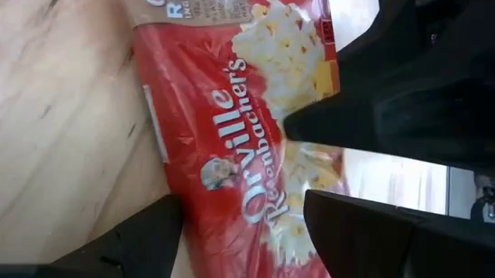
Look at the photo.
How long is a straight line from the fingertips to the bag at (233, 206), in meters?
0.015 meters.
